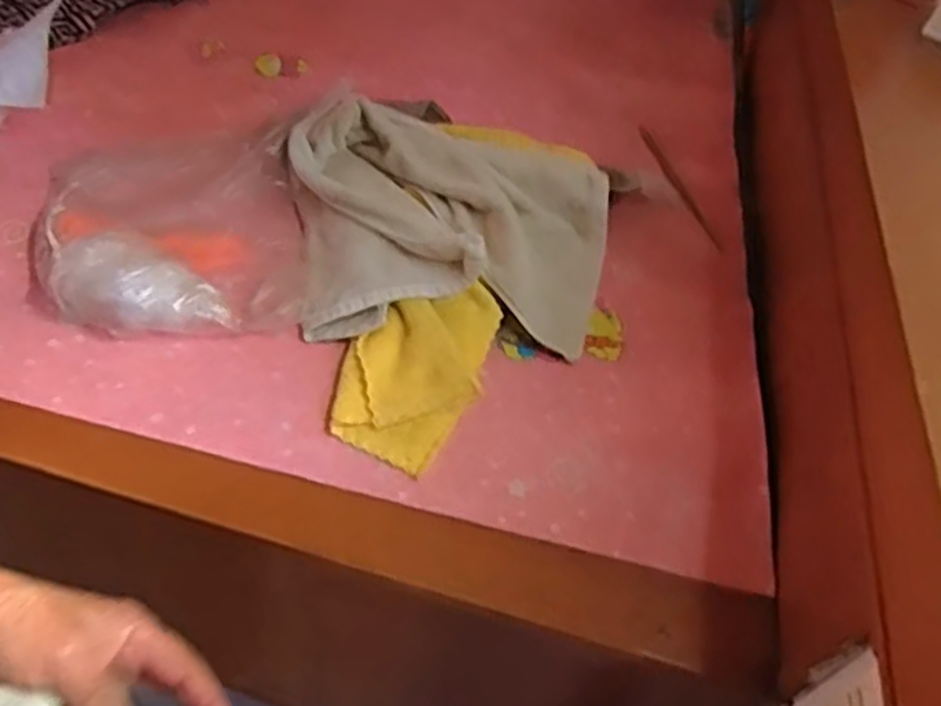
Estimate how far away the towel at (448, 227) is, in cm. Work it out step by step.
Edge pixels: (296, 207), (608, 207)
True size ≈ 32.8 cm
Size in pixels = 608 - 296 = 312 px
Focal length ≈ 810 px
Distance = focal length * true size / size in pixels = 810 * 32.8 / 312 = 85.2 cm
